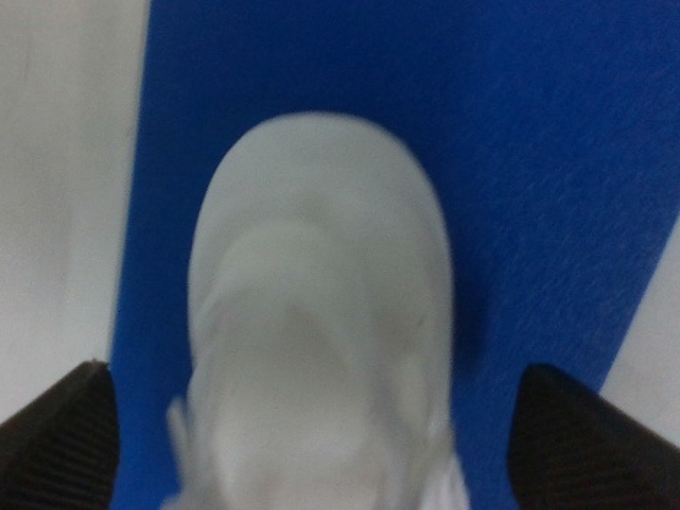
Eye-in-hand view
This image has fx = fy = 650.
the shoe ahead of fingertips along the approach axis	0.8 cm
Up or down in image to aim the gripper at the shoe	up
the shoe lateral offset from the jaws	0.2 cm right
